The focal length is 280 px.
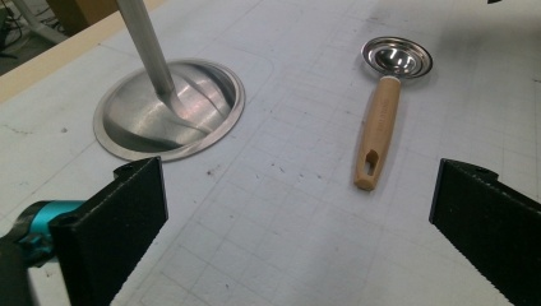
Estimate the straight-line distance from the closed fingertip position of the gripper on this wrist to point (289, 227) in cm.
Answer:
9.6

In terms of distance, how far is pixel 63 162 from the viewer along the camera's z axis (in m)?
0.237

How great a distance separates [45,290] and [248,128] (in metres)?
0.185

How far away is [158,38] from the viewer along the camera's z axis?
37.2 cm

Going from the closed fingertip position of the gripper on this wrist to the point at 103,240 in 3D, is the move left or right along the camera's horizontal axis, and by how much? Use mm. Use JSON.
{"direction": "left", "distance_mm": 50}

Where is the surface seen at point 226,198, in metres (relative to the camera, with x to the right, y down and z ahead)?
(-0.033, 0.035, 0.212)

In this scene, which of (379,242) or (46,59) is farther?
(46,59)

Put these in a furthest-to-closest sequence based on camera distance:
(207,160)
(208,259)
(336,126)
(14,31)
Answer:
(14,31) > (336,126) > (207,160) > (208,259)

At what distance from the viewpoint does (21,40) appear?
1.576 m

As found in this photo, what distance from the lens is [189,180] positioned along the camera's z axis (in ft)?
0.733

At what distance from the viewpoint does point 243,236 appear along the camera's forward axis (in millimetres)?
193

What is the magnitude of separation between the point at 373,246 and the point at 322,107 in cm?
14.3

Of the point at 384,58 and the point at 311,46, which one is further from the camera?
the point at 311,46

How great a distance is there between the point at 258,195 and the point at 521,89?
30.0 cm

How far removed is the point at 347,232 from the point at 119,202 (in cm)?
16.0

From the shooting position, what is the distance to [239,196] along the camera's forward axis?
0.700ft

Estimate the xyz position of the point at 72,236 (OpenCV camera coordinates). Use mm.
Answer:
(-40, 17, 56)

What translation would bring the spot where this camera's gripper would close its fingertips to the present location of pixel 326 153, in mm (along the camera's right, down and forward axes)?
(38, -5, 127)

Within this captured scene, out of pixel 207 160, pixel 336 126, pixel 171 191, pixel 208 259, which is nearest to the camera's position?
pixel 208 259

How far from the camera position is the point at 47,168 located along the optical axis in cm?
23.2

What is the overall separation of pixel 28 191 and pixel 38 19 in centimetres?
207.5

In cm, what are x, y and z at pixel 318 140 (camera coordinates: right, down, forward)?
(4.4, -1.0, 24.9)

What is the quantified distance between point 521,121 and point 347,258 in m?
0.225

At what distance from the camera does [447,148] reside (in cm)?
24.0

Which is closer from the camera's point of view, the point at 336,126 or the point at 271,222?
the point at 271,222

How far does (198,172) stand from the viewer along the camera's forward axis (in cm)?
22.8

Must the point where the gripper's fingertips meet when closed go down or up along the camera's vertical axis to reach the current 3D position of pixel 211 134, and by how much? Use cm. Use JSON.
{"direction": "up", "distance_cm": 2.3}
